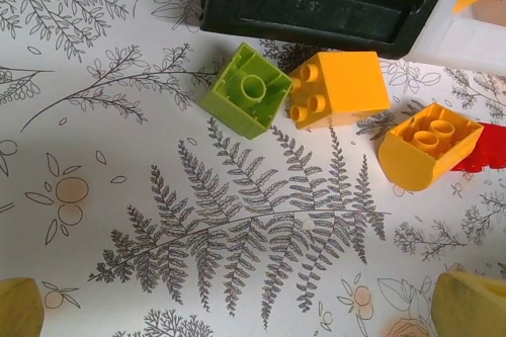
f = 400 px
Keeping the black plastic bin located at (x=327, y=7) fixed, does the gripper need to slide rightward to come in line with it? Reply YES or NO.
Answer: YES
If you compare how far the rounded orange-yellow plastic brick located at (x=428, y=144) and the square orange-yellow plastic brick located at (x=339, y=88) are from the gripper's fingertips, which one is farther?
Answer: the rounded orange-yellow plastic brick
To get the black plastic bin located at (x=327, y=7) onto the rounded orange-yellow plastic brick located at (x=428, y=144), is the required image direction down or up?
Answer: down
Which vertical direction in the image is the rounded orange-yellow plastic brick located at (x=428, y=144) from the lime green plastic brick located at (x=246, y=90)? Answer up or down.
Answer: down
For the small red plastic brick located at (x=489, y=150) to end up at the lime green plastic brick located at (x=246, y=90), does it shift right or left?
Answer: left
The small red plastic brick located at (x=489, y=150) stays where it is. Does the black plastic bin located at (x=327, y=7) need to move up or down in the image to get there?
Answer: down
